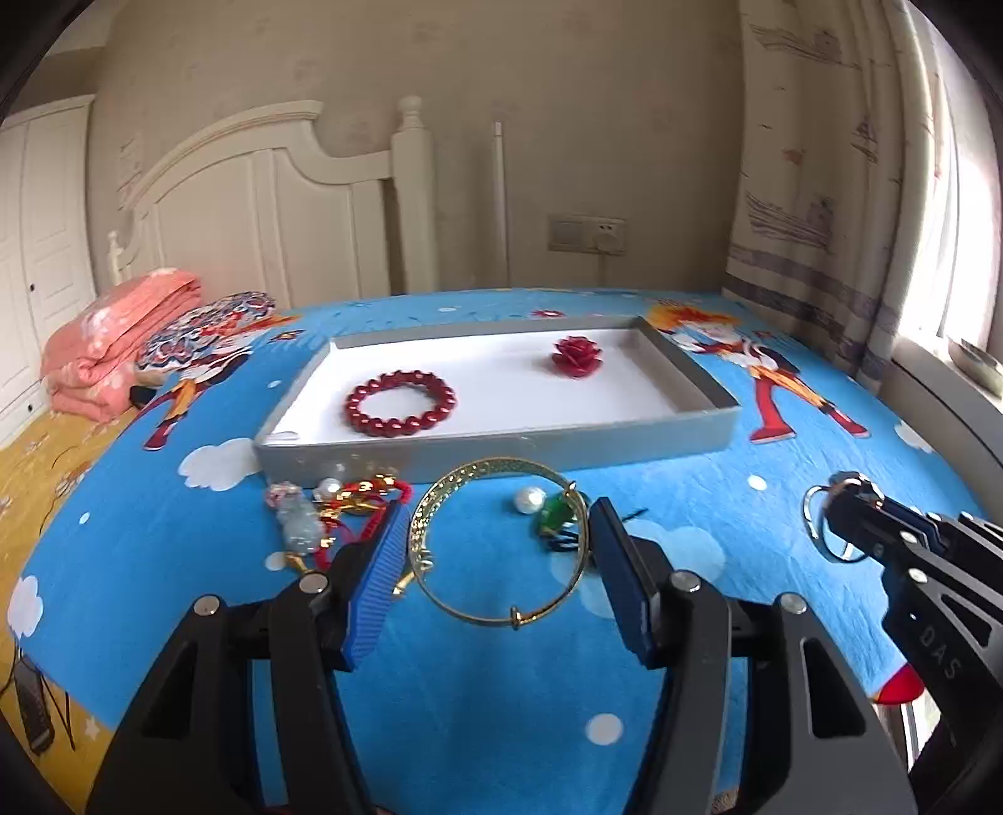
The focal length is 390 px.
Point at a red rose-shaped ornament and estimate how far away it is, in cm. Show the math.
Position in the image: (576, 358)
Edges: (551, 357), (599, 357)
Apparent span = 599 − 551 = 48 px
Real span ≈ 4.0 cm
Distance from the camera = focal length × real span ÷ apparent span = 390 × 4.0 ÷ 48 = 32.5 cm
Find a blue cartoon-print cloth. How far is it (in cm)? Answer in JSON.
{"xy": [468, 720], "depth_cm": 10.4}
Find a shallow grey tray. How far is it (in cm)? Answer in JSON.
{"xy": [290, 442], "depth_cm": 19.0}
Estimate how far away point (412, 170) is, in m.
0.725
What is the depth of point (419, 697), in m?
0.111
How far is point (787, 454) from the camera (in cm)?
21.6
